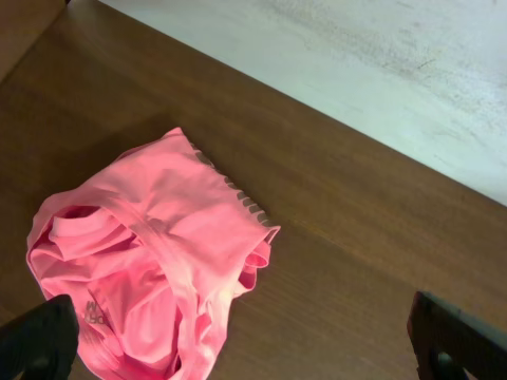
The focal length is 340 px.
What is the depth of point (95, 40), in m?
0.432
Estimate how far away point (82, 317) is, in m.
0.307
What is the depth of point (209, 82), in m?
0.433
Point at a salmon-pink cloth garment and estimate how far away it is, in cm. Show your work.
Location: (150, 241)
Opposite edges: (106, 167), (216, 355)
Apparent size = √((216 − 106)² + (355 − 167)²) = 218 px
Physical size ≈ 22.0 cm
Depth = focal length × physical size ÷ apparent size = 340 × 22.0 ÷ 218 = 34.3 cm
